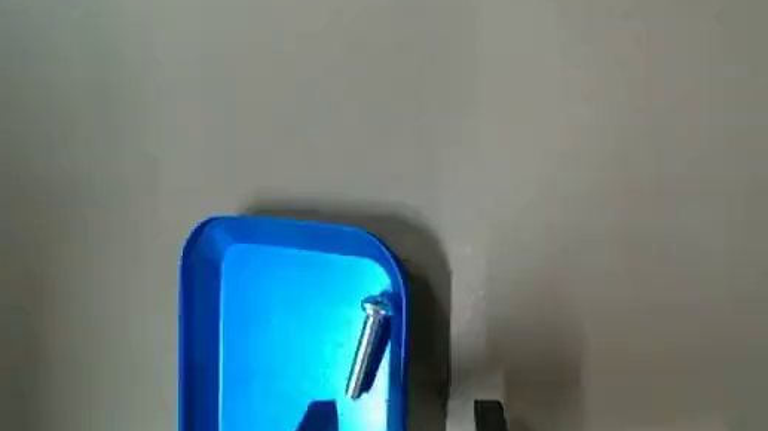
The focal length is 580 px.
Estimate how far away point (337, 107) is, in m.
0.183
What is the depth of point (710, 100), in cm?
13.6
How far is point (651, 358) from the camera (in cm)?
14.5
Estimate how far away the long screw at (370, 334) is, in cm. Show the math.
Real size ≈ 3.2 cm
Endpoints: (358, 397), (378, 296)
Size in the image = √((378 - 358)² + (397 - 296)²) = 103 px
Depth = focal length × real size / size in the image = 580 × 3.2 / 103 = 18.0 cm
